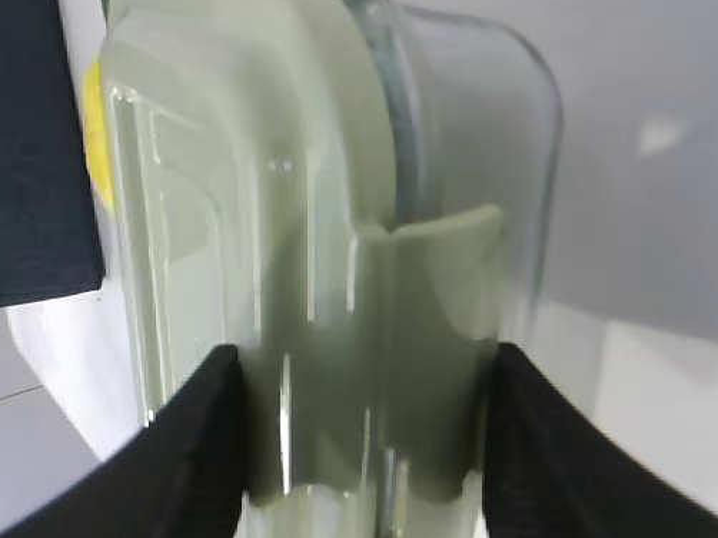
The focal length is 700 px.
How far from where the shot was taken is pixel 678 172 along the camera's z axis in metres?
0.12

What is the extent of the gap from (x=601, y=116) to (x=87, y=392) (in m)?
0.53

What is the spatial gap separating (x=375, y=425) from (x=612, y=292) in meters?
0.07

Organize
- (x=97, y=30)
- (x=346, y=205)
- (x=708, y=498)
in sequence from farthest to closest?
(x=97, y=30) > (x=708, y=498) > (x=346, y=205)

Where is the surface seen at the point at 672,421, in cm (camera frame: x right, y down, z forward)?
(6.0, 2.9, 13.6)

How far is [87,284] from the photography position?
1.386ft

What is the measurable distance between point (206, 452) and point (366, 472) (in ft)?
0.08

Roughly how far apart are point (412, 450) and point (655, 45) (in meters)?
0.08

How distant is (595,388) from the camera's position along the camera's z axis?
14.9 cm

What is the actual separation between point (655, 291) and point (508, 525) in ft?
0.19

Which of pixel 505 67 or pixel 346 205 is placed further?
pixel 505 67

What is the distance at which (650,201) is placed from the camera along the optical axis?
0.417ft

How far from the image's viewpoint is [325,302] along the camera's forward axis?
0.09 metres

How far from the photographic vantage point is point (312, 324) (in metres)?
0.10

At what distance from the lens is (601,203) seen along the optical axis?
0.446 ft

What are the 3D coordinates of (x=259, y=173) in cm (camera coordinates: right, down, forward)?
(-1.3, -1.3, 9.4)

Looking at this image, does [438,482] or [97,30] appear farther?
[97,30]

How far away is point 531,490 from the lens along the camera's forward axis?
8.8 cm

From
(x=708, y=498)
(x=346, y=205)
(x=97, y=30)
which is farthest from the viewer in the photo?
(x=97, y=30)

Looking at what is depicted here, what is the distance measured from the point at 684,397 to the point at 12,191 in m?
0.36

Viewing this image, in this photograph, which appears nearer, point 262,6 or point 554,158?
point 262,6

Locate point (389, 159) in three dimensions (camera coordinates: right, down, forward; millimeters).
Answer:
(4, -14, 91)

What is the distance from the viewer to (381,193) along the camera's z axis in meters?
0.09
